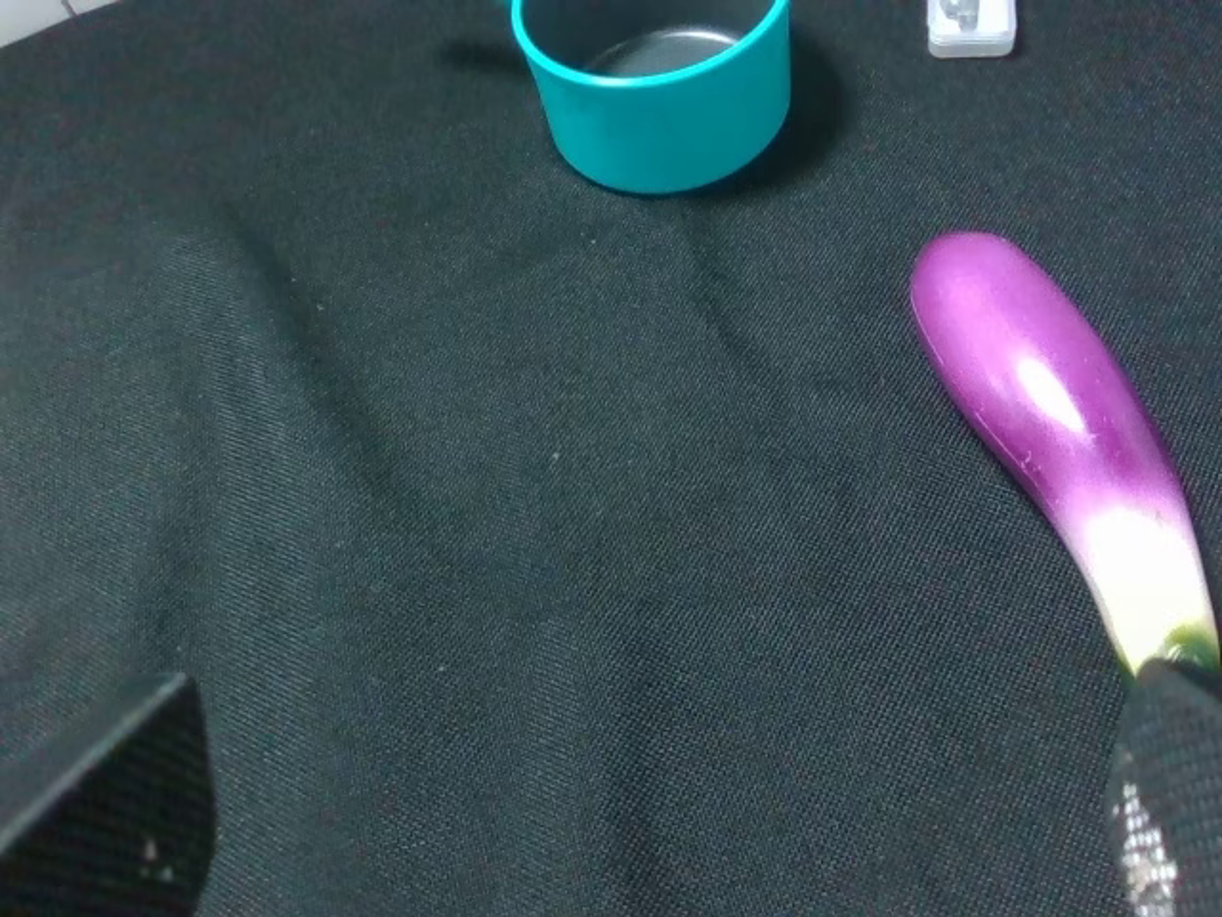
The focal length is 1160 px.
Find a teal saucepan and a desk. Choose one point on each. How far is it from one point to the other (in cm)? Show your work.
Teal saucepan: at (659, 106), depth ≈ 44.6 cm
Desk: at (384, 537), depth ≈ 41.6 cm
Gap across the image ≈ 19.1 cm
Depth gap = 44.6 − 41.6 = 3.0 cm
Straight-line distance = √(gap across the image² + depth gap²) = √(19.1² + 3.0²) = 19.3 cm
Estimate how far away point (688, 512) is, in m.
0.408
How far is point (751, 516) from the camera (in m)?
0.405
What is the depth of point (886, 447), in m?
0.412
